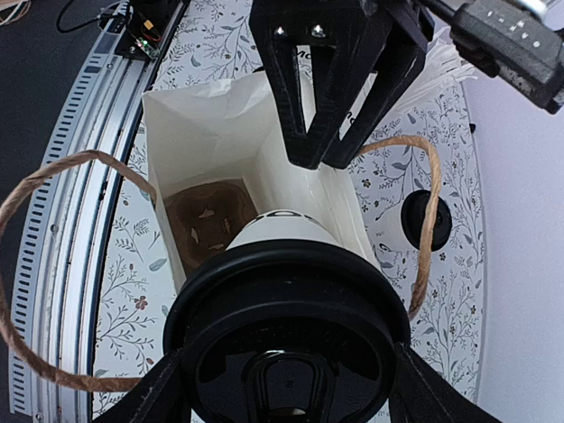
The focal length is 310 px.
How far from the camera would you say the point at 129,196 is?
0.390 meters

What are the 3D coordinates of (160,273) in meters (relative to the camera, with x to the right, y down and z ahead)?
(-0.161, 0.083, 0.381)

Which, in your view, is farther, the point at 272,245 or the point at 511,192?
the point at 511,192

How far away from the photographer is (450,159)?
1.967 ft

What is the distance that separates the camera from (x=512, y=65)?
8.0 centimetres

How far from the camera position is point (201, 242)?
0.395 metres

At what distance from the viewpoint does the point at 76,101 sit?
0.390m

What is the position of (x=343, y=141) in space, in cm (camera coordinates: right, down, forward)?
(3.3, -3.8, 16.0)

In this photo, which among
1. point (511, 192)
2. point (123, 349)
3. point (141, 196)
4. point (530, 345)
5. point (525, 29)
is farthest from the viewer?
point (511, 192)

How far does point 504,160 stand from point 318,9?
68.3cm

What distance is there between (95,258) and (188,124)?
269 millimetres

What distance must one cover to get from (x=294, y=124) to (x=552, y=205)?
60.6 centimetres

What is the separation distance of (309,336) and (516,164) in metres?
0.703

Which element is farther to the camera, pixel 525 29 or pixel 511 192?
pixel 511 192

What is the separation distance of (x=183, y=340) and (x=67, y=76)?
51.8 centimetres

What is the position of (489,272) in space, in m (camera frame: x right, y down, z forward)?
(0.461, 0.138, 0.569)

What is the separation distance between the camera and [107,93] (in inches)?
16.11

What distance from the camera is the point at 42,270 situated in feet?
1.075

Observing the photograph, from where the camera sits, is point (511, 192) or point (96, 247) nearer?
point (96, 247)

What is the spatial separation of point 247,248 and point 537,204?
657 millimetres

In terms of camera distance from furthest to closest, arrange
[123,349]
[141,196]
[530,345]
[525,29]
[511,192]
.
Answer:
[511,192], [530,345], [141,196], [123,349], [525,29]

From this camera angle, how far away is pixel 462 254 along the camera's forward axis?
0.549m

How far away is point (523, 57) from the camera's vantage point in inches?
2.90
